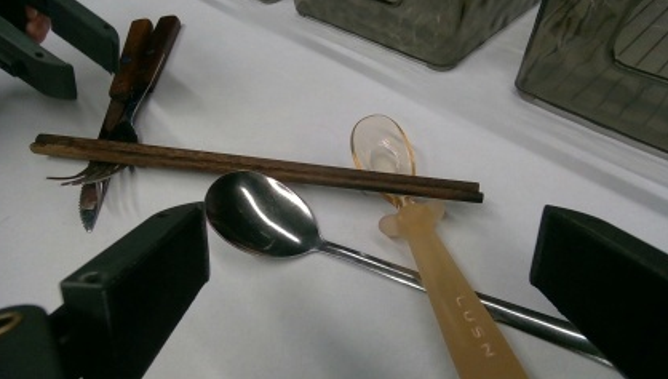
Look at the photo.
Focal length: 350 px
**Question:** Point to the fork, then give the depth in centimeters. (Use none if it's out of view.)
**Answer:** 95,168, 19.1 centimeters

**Question:** Can the camera see the wooden-handled knife right now? (yes/no)
**Answer:** Yes.

**Question:** Locate the amber plastic spoon with one point. (Use none if it's out of view.)
**Answer:** 443,269

